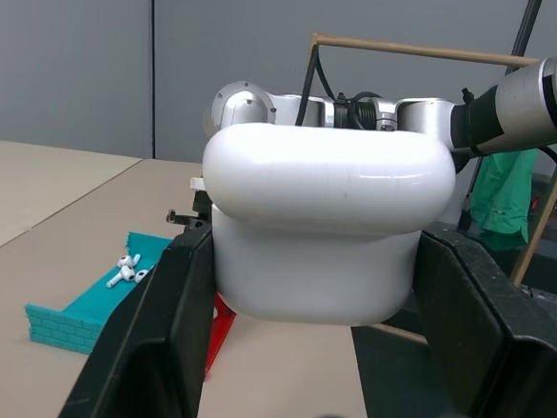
> Can you tell me which is farther away, the point at 507,212 or the point at 246,133?
It would be the point at 507,212.
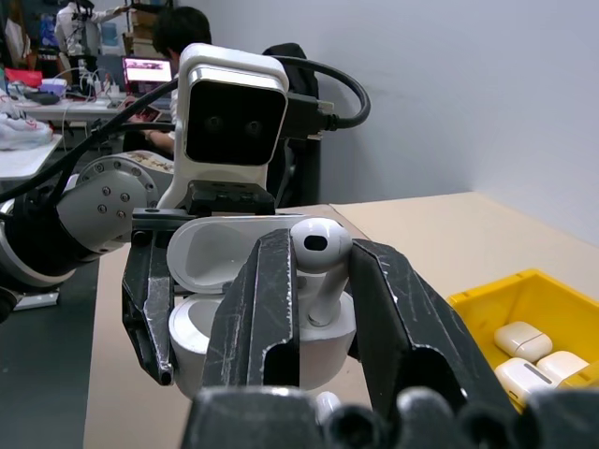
> Can you tell me which is farther away, the point at 269,210 or the point at 305,248?
It would be the point at 269,210.
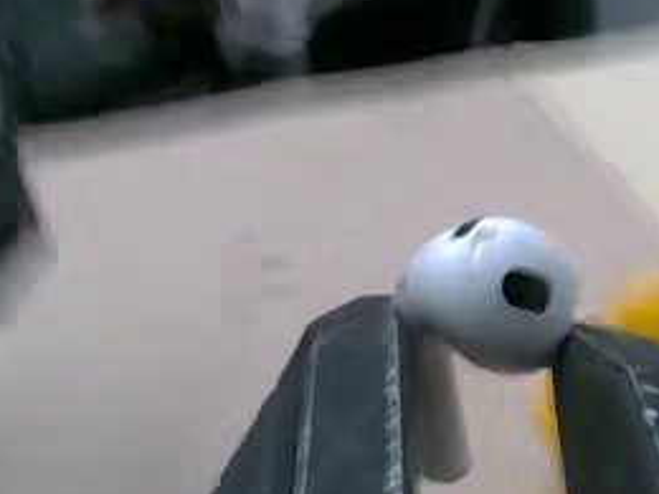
> Can you tell me which is farther away, the point at 513,183 or the point at 513,305?
It would be the point at 513,183.
